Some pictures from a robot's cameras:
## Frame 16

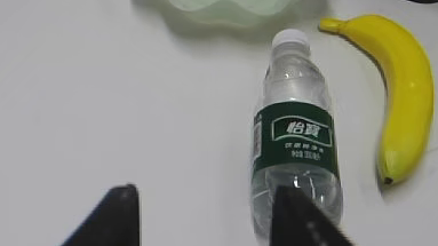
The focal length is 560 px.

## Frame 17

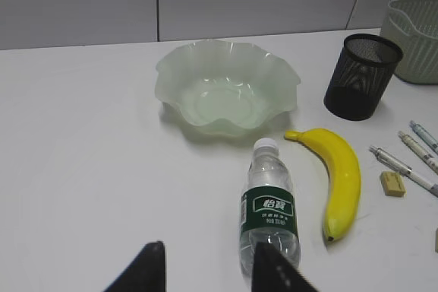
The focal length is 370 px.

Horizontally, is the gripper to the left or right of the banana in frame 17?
left
